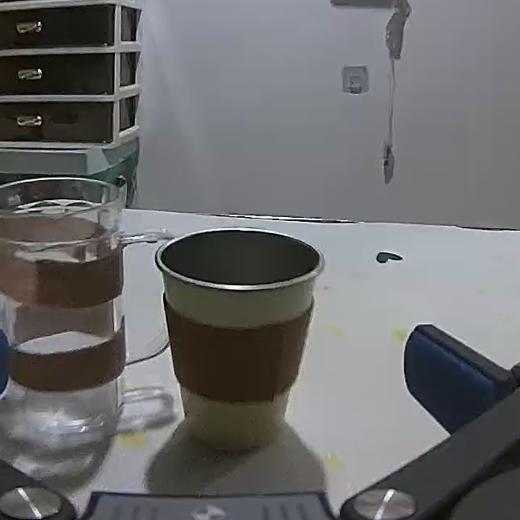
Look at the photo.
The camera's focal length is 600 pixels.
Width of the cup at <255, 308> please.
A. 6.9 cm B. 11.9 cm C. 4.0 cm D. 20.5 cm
A
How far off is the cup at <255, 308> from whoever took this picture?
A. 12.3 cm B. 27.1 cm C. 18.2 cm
B
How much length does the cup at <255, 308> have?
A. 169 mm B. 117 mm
B
